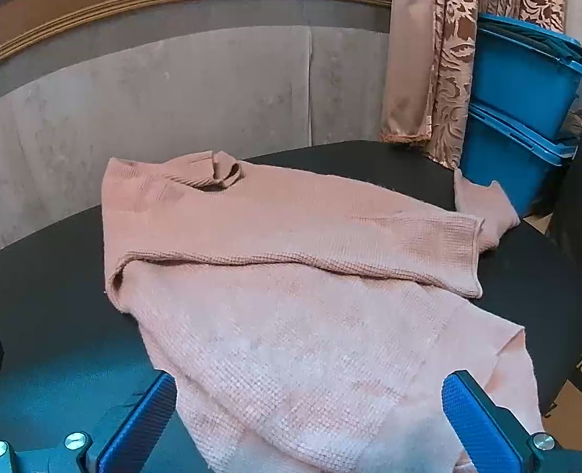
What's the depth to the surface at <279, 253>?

30 centimeters

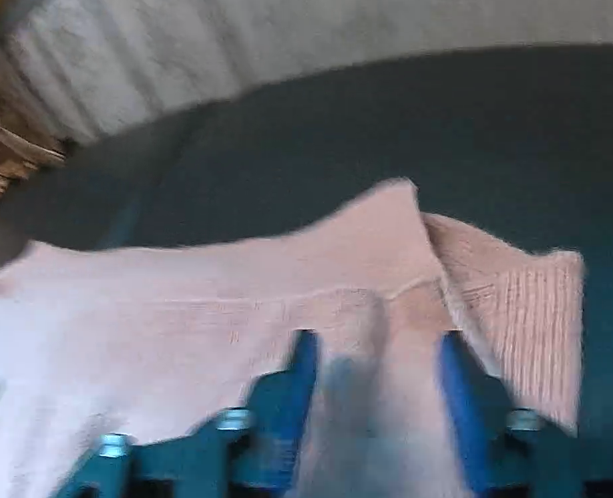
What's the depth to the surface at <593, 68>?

28 centimeters

